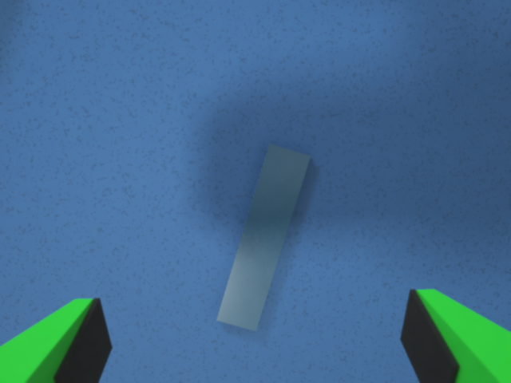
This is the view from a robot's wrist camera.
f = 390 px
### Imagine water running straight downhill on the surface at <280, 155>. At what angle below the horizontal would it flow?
~0 deg

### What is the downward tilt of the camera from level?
~84 deg

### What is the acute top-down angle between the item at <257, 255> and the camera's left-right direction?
~73 deg

